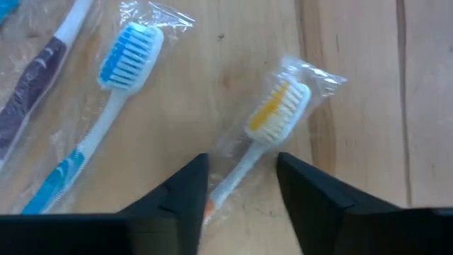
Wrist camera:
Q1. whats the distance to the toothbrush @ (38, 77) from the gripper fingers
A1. I estimate 4.0 inches.

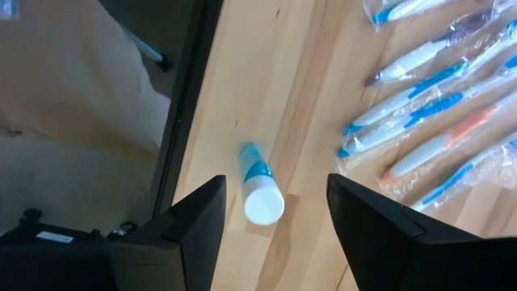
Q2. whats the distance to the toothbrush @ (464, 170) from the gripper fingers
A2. I estimate 9.0 inches.

